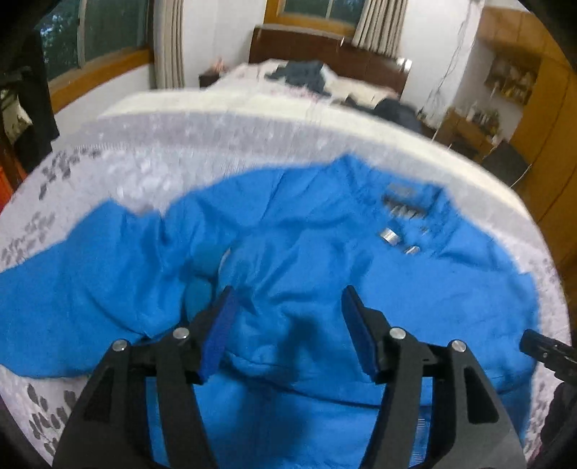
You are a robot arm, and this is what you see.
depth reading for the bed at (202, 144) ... 10 inches
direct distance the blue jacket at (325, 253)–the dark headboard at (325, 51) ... 90 inches
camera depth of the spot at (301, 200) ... 8 inches
